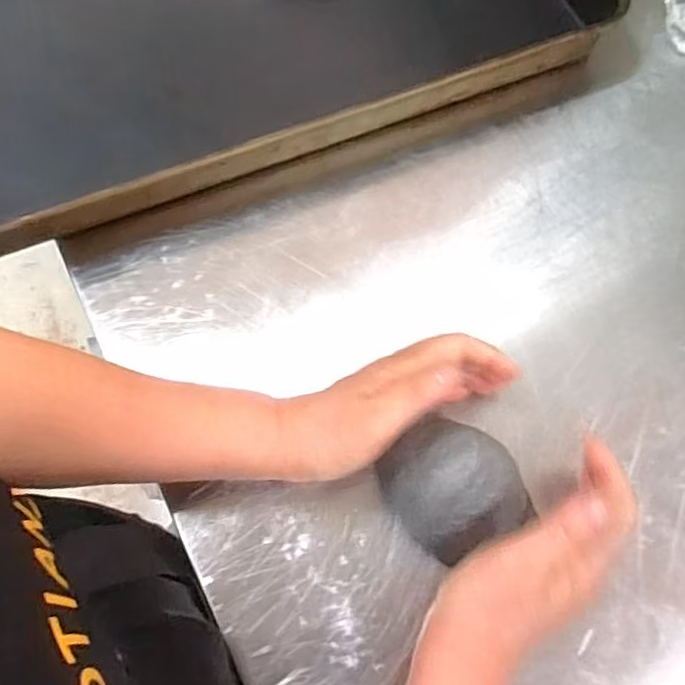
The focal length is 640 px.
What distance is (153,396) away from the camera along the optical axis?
0.324 meters

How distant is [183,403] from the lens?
1.073ft

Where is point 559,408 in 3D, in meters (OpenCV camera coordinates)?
(0.136, 0.041, 0.411)

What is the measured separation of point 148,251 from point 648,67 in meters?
0.427

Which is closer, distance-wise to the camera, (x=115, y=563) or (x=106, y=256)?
(x=115, y=563)

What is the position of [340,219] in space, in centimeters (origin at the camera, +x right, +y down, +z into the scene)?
(-0.2, -9.1, 47.2)

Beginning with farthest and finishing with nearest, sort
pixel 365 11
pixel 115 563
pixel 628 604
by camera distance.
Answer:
pixel 365 11, pixel 628 604, pixel 115 563

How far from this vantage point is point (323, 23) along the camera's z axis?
55.3 centimetres

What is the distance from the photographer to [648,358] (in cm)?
42.6

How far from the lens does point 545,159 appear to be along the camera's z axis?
1.596 feet

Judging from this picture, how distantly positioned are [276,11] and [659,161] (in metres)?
0.343

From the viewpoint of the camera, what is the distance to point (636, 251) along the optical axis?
45.5cm

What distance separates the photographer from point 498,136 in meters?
0.506

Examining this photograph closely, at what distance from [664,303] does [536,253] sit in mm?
91

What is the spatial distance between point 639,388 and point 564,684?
0.599 feet

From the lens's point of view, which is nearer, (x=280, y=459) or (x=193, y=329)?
(x=280, y=459)

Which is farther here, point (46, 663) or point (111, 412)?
point (111, 412)

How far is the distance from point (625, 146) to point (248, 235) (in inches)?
11.62

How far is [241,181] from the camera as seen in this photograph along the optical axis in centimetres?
48.5

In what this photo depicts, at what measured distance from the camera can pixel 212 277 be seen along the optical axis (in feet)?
1.479

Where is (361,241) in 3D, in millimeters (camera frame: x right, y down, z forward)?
(13, -74, 462)

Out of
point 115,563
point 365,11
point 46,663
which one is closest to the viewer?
point 46,663

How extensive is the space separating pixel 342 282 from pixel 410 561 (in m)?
0.187
